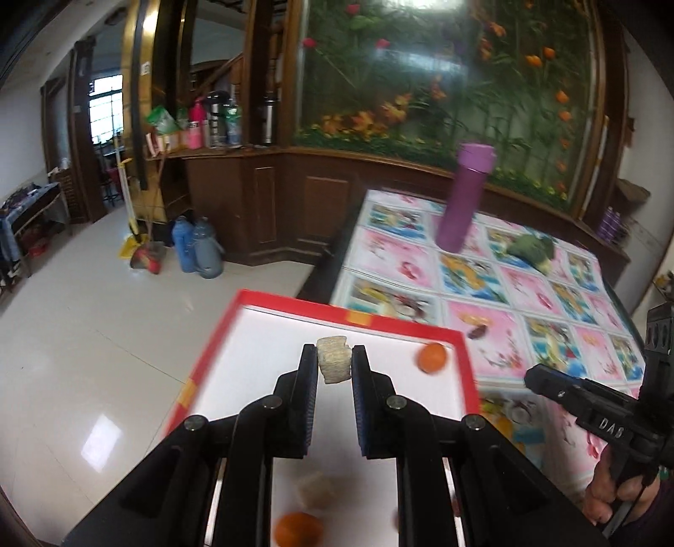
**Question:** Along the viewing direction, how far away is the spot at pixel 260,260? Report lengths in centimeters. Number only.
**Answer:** 165.3

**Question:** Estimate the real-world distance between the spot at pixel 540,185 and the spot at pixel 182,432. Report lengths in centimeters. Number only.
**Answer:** 175.0

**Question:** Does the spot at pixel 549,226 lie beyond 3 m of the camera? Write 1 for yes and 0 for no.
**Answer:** 0

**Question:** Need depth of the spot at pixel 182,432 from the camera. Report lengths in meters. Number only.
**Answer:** 0.061

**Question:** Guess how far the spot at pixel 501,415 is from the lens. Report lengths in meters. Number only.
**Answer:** 0.221

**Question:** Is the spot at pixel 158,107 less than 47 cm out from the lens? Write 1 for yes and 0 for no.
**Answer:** 0

